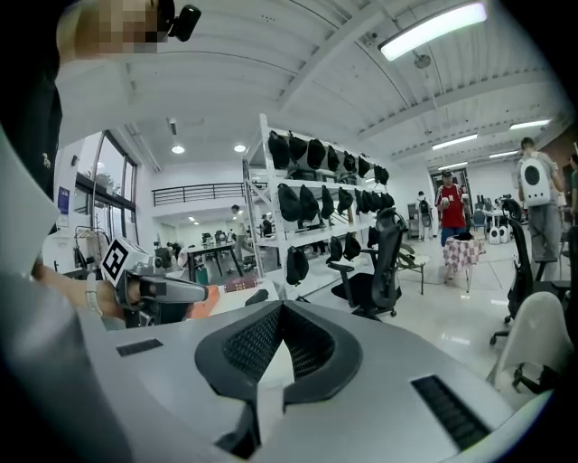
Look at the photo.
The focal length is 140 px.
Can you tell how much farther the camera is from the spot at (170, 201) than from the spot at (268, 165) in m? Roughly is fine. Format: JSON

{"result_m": 3.5}

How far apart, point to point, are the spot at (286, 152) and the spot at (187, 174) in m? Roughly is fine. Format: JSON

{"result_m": 5.8}

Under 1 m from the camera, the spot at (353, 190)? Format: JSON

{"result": false}

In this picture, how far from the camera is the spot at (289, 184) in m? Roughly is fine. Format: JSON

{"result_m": 0.9}

